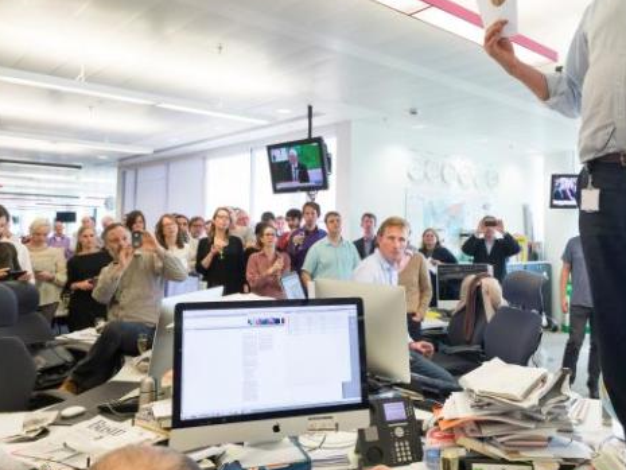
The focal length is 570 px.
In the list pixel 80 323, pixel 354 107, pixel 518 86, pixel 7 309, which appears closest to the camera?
pixel 7 309

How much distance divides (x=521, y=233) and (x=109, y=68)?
308 inches

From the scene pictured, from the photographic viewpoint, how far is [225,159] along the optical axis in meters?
11.5

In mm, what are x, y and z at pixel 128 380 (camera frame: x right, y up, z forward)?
(-794, -635, 2657)

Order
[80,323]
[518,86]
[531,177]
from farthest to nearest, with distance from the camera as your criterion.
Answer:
[531,177] > [518,86] > [80,323]

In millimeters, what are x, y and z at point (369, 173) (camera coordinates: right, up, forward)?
(901, 958, 8571)

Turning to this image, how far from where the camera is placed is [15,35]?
545 centimetres

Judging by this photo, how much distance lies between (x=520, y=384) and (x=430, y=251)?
6.14 metres

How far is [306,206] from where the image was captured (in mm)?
6754

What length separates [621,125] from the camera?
3.73ft

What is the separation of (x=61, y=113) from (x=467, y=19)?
6.94m

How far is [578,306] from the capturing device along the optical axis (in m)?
5.01

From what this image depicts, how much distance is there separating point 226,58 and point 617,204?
5191 mm

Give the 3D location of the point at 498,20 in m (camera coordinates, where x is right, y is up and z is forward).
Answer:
(0.45, 0.51, 1.29)

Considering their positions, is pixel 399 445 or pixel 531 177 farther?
pixel 531 177

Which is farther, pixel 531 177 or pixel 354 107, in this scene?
pixel 531 177

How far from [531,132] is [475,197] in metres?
1.82

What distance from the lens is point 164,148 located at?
1197cm

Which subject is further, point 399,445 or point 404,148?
point 404,148

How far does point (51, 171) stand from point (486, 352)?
1374 centimetres

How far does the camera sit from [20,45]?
225 inches

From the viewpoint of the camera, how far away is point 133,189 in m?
14.4

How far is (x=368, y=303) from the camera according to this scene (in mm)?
2161
